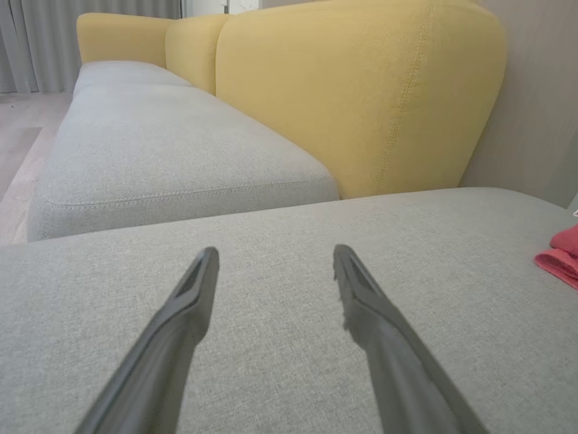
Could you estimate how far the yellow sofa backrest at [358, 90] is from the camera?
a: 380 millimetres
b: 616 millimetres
b
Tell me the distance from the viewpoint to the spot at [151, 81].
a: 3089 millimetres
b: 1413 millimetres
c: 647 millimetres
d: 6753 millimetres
b
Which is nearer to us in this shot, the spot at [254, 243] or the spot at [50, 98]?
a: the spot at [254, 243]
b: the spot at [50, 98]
a
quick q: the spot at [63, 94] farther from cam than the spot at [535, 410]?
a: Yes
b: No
a
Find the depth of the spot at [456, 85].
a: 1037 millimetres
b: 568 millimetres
b
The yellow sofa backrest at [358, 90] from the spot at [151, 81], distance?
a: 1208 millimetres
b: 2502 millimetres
a
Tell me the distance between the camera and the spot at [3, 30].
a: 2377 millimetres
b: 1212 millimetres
a
